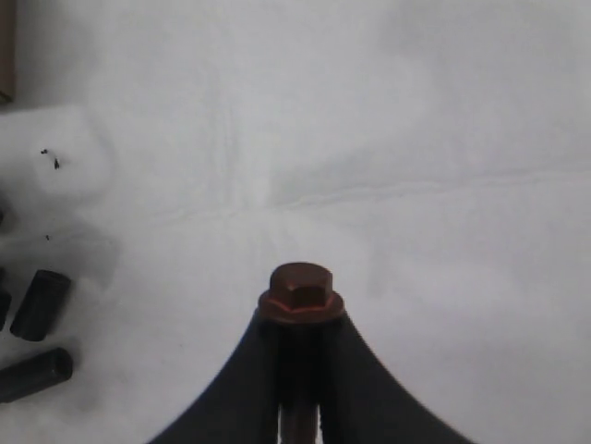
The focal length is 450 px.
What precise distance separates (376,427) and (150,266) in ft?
0.682

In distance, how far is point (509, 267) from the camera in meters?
0.244

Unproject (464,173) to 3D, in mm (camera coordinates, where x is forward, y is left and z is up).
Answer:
(253, -93, 16)

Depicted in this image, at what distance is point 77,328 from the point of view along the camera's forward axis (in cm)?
25.0

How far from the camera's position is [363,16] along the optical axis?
270 mm

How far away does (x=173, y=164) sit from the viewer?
0.859 ft

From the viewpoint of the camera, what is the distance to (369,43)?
10.53 inches

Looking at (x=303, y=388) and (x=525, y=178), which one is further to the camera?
(x=525, y=178)

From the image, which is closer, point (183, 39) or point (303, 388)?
point (303, 388)

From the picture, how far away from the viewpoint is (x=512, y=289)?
0.243 metres

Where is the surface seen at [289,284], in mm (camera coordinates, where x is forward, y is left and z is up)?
(96, 2, -17)

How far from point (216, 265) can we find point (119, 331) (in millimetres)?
63

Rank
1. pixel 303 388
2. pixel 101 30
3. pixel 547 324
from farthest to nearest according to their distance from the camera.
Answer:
pixel 101 30
pixel 547 324
pixel 303 388

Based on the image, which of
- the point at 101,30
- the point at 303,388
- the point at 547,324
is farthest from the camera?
the point at 101,30

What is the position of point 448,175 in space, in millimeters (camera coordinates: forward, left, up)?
(253, -84, 15)

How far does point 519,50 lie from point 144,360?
10.69 inches

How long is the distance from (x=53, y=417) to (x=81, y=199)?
0.387 ft

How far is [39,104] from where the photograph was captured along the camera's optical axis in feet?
0.888

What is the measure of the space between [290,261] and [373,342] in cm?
6.2

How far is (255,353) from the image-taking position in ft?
0.301

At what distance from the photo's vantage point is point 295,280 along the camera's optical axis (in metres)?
0.097

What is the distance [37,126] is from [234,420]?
0.843ft
